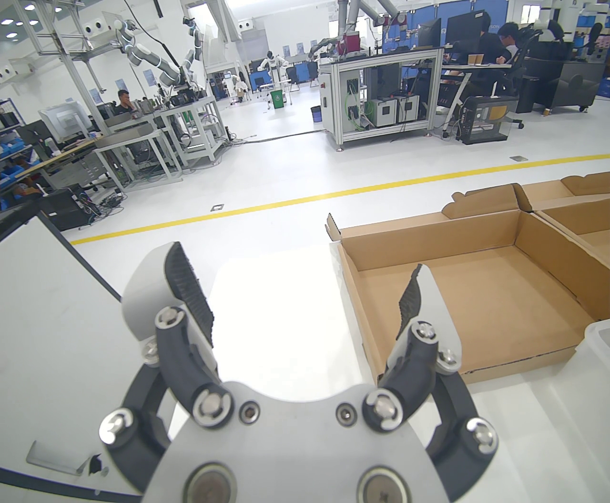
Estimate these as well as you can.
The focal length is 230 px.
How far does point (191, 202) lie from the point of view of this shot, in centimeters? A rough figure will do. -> 255 cm, roughly.
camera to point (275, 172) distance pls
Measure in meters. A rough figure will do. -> Approximately 2.72 m.
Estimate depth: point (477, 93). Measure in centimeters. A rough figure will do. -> Roughly 253 cm from the viewpoint.
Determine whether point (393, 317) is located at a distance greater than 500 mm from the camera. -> No.
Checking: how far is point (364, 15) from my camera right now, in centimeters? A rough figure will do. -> I'd say 305 cm.
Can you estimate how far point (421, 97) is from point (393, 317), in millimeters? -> About 3602 mm apart.
